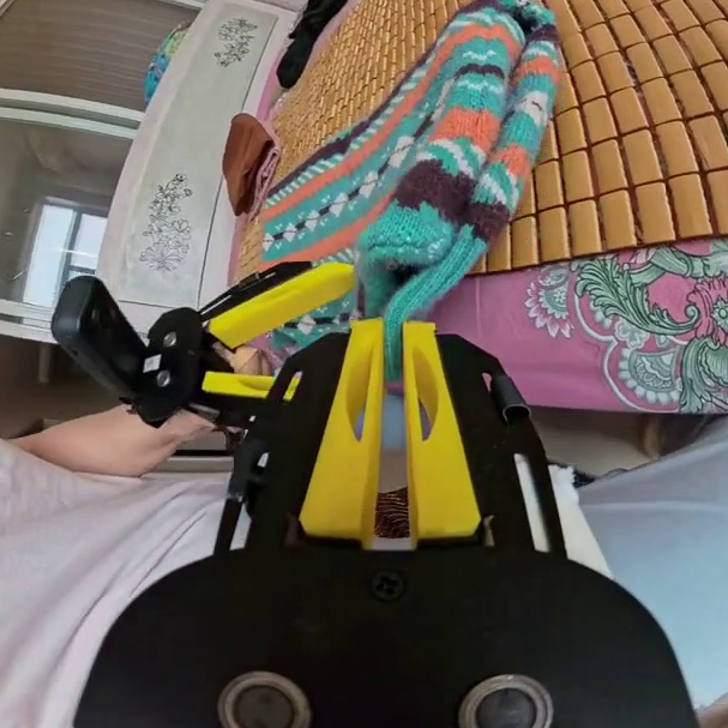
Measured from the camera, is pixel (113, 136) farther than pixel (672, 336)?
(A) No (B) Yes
B
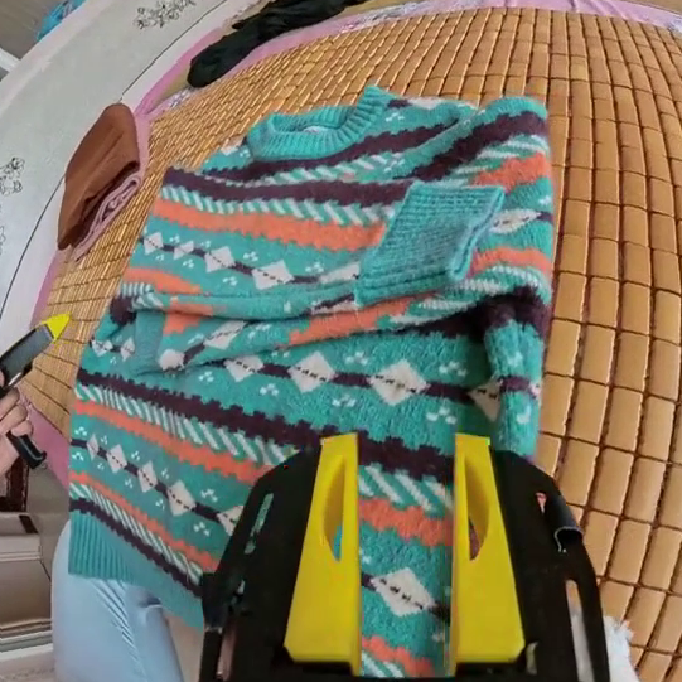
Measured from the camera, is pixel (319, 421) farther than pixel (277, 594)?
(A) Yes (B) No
A
